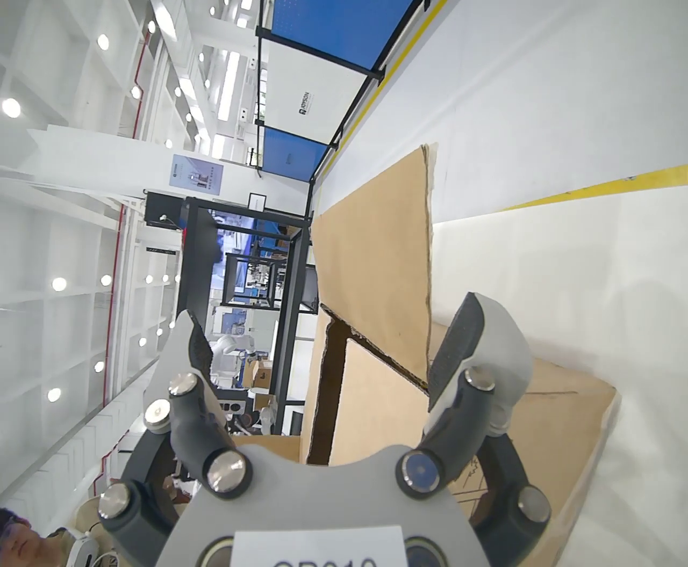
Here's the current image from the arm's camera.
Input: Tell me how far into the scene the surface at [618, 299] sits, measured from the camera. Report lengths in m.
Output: ~0.176 m
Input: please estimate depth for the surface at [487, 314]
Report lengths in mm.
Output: ~83 mm
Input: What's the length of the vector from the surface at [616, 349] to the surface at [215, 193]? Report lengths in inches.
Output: ~143.1 in
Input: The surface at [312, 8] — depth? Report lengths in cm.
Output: ~135.4 cm
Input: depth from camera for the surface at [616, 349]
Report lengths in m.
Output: ~0.175 m
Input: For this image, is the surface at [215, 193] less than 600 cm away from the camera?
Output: yes
